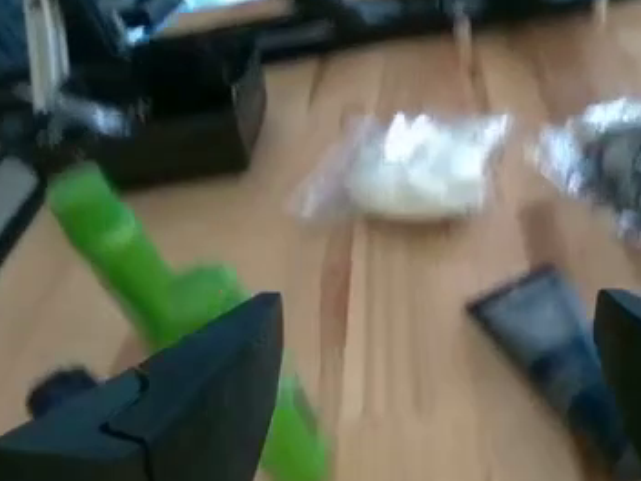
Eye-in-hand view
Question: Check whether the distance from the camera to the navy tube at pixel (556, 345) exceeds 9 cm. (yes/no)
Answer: Yes.

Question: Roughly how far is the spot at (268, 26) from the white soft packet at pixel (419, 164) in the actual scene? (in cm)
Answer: 28 cm.

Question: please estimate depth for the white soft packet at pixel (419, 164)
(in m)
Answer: 0.30 m.

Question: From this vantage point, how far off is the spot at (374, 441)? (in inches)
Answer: 9 in.

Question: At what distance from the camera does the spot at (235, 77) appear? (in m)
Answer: 0.42 m.

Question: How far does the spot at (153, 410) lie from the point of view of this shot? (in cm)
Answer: 7 cm.

